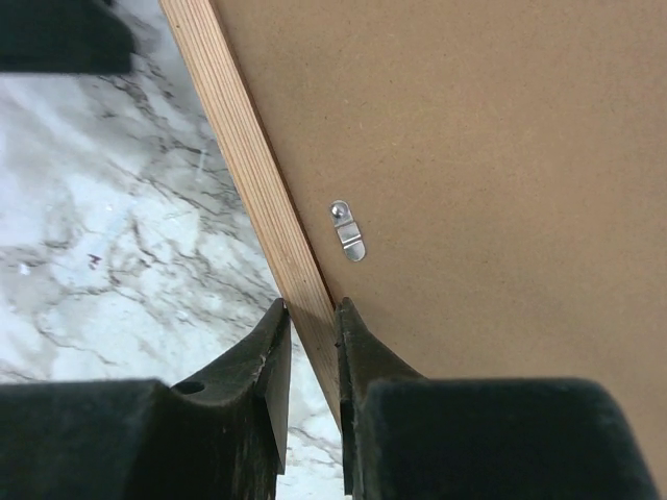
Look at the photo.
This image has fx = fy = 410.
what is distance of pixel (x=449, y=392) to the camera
approx. 3.4 cm

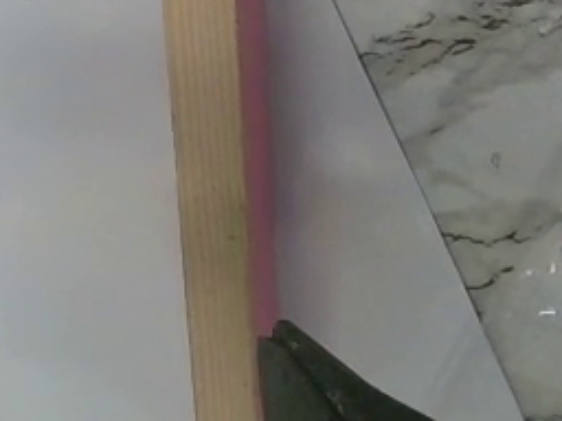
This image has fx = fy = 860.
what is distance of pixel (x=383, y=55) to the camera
approx. 18.7 cm

